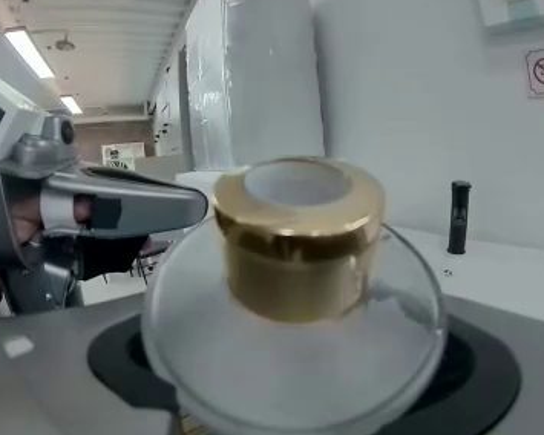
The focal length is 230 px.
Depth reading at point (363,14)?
Its depth is about 54.5 cm.
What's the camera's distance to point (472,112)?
Estimated at 41.1 cm.
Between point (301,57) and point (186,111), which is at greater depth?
point (186,111)
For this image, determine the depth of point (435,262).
It's about 46.2 cm away.
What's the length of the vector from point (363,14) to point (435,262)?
Around 79.4 cm, point to point.
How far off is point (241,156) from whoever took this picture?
It's 62.1 cm away.
